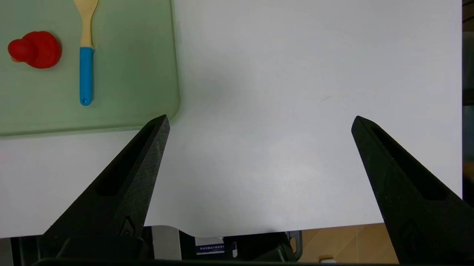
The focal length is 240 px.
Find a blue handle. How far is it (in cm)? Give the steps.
Pixel: (86, 52)
Edges: (86, 105), (87, 47)
Span in the image = sqrt((87 - 86)**2 + (105 - 47)**2) = 58 px
Actual span ~ 7.7 cm
Depth = focal length * actual span / span in the image = 240 * 7.7 / 58 = 31.9 cm
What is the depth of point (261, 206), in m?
0.351
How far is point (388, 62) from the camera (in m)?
0.343
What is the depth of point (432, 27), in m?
0.343
